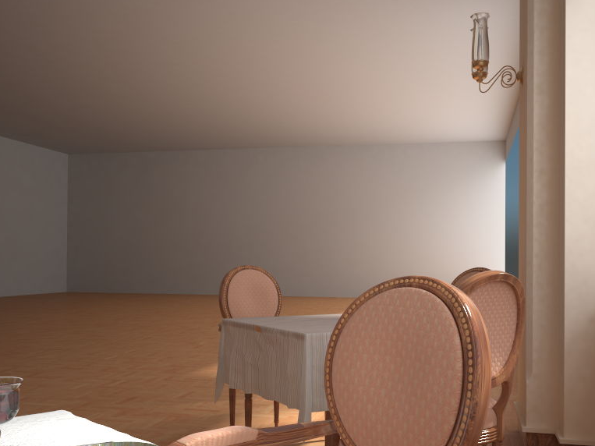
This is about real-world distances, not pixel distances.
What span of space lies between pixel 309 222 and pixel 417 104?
19.1 feet

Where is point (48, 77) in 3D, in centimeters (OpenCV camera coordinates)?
(-417, -243, 1177)

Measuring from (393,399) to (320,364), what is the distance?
1.37m

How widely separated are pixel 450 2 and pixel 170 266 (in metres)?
12.9

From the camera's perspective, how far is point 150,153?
64.5ft

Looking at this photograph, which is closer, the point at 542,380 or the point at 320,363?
the point at 320,363

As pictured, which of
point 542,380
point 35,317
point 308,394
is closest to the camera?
point 308,394

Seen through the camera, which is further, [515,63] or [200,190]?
[200,190]

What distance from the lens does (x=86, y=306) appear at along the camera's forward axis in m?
13.9

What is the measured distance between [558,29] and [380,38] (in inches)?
251

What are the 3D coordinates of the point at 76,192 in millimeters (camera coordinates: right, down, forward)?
(-6415, -885, 20157)

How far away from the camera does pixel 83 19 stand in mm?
8917

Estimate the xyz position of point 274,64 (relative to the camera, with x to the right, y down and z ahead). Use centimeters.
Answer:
(-35, -246, 1085)

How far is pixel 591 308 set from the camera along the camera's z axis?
3.10 meters

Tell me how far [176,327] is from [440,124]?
8.28 meters

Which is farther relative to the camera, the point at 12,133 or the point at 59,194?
the point at 59,194

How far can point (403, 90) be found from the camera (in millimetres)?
12372

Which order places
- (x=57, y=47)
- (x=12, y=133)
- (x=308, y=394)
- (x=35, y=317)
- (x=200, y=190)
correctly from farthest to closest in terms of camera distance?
(x=200, y=190)
(x=12, y=133)
(x=35, y=317)
(x=57, y=47)
(x=308, y=394)

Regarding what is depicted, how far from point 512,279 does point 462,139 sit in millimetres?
15492

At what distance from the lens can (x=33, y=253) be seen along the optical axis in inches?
732

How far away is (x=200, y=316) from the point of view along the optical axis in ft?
38.0

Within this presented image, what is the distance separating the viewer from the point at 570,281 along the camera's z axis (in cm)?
313

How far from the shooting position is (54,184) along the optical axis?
19628 millimetres
